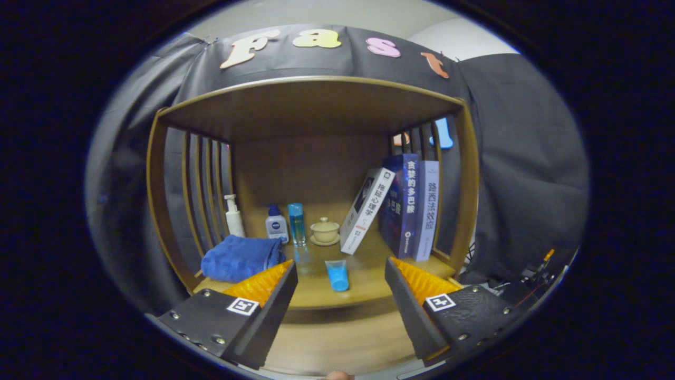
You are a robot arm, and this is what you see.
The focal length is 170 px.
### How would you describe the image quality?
It is a slightly soft fisheye view with a dark border around the round image.

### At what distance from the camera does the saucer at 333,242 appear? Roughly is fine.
I'd say 46 cm.

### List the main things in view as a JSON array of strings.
["wooden shelf", "books", "blue cloth", "white pump bottle", "white bottle with dark blue cap", "teal bottle", "lidded cup", "blue tube", "gripper jaws", "colourful letters", "black fabric"]

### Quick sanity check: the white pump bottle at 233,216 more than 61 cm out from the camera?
No.

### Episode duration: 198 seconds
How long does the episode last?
The episode lasts 198 seconds.

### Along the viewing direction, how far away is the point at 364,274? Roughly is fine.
32 cm from the camera.

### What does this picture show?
A two-jawed gripper with orange pads faces a wooden shelf holding books, bottles, a blue tube, a lidded cup and a folded blue cloth.

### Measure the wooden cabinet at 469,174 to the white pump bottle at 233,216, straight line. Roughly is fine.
Roughly 56 cm in a straight line.

